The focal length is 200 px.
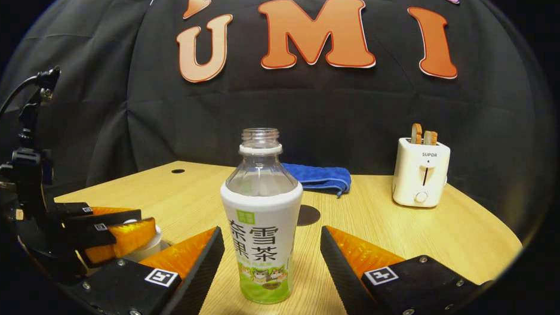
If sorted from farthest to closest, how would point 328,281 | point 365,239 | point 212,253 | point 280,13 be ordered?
point 280,13, point 365,239, point 328,281, point 212,253

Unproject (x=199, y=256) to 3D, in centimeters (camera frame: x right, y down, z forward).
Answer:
(-5.0, 7.3, 10.0)

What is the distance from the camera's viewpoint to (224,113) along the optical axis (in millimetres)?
633

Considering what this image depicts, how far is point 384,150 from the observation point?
1.723ft

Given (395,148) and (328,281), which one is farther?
(395,148)

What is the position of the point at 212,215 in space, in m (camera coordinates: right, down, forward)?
(-0.143, 0.143, 0.380)

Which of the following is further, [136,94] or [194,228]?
[136,94]

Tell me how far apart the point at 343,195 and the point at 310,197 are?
87mm

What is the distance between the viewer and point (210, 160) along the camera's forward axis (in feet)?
2.357

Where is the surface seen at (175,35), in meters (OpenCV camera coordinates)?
(-0.458, -0.610, 0.590)

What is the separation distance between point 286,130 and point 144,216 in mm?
491

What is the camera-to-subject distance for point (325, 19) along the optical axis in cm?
42.3

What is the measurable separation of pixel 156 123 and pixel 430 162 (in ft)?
3.152

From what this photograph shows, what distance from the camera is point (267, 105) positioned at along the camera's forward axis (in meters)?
0.582

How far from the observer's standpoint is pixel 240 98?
1.968 feet

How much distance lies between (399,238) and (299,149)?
41.9cm

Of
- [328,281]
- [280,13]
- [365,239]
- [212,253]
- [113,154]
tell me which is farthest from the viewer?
[113,154]

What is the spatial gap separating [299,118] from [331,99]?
4.59 inches

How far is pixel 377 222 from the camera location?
0.327 meters

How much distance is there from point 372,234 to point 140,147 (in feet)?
3.161

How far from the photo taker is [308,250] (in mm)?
271

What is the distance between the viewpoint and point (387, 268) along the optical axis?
0.073m

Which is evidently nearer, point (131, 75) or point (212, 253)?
point (212, 253)
